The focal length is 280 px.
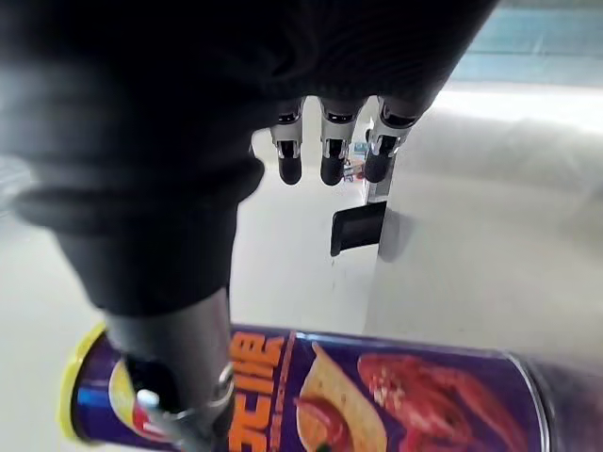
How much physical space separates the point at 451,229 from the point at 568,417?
0.171m

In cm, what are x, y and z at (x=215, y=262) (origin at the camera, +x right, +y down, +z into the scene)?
(-1.8, 0.6, 6.4)

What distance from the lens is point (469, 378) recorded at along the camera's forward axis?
115mm

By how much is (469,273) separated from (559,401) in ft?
0.442

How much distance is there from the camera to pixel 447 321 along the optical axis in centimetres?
22.7

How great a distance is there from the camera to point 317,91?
6.6 cm

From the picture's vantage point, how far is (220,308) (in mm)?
72

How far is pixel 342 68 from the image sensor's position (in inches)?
2.40

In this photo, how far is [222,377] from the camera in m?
0.081

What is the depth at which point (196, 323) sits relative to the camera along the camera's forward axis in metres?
0.068

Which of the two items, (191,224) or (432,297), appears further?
(432,297)

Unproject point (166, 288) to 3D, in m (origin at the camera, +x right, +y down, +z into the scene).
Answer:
(-0.027, 0.011, 0.060)

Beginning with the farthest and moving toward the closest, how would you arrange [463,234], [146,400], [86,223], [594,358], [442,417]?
[463,234] > [594,358] > [442,417] > [146,400] > [86,223]

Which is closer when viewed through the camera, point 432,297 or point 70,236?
point 70,236

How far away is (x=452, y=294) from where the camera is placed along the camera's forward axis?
0.771ft

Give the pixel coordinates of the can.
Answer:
(378,392)

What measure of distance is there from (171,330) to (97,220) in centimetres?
3.0

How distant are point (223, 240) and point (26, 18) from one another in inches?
1.73
